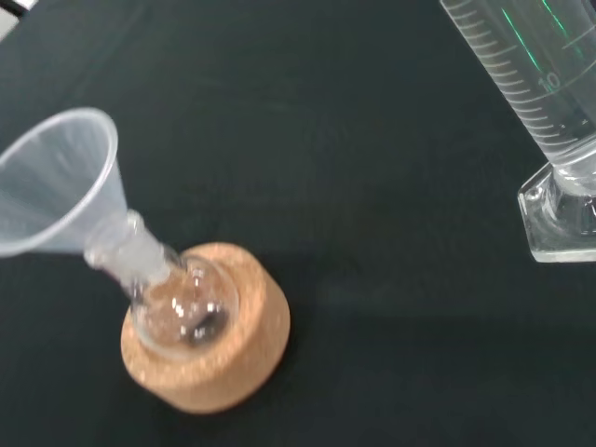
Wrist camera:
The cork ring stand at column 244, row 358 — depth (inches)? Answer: 10
